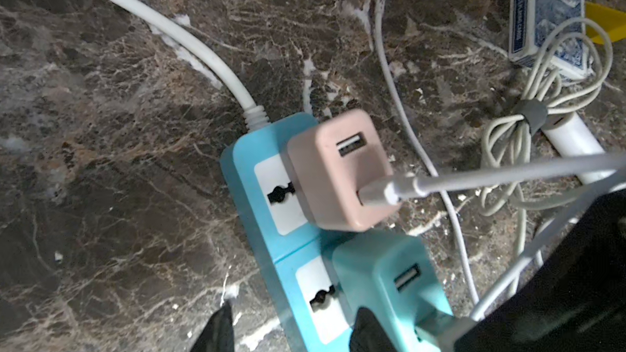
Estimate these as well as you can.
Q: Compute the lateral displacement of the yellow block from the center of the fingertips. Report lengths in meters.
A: 0.294 meters right
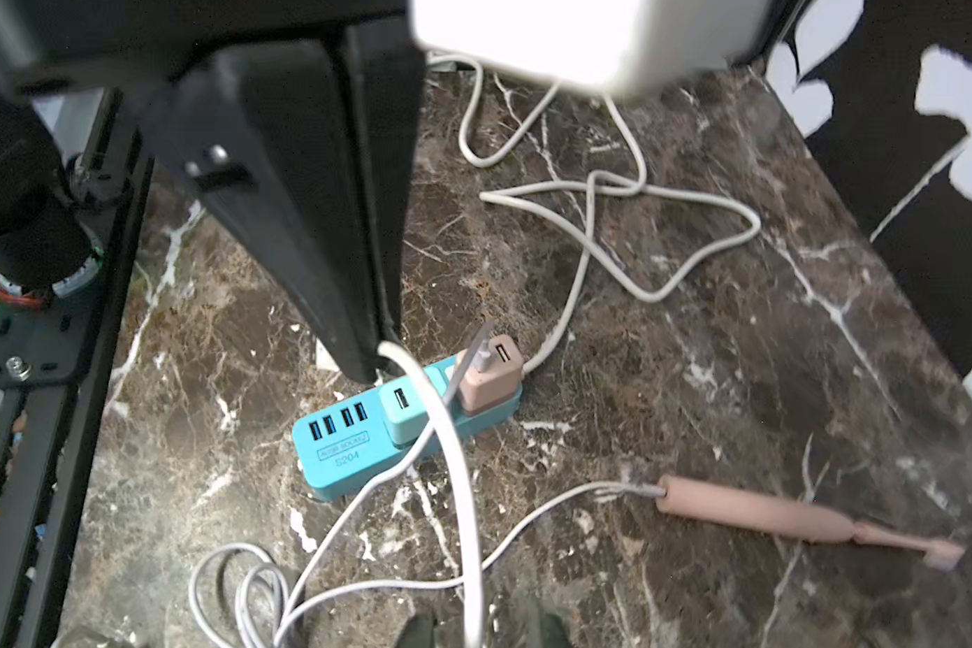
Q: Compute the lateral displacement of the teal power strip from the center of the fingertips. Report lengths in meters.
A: 0.083 meters left
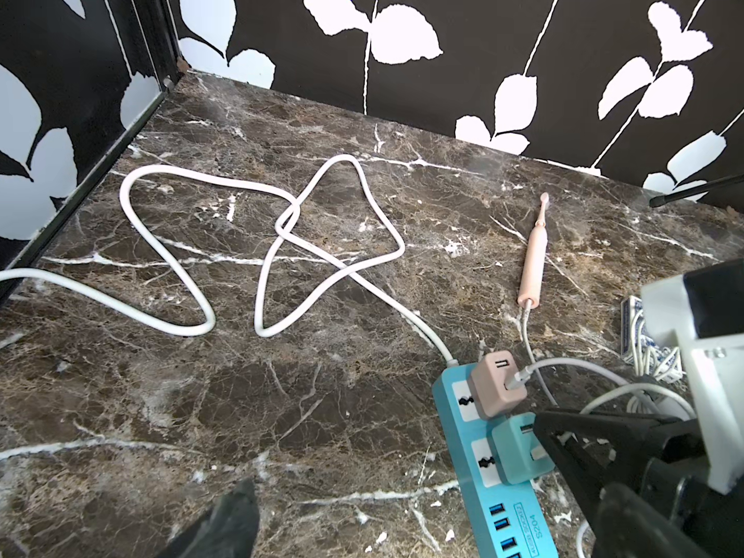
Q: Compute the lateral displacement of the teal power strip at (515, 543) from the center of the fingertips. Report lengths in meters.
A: 0.070 meters right
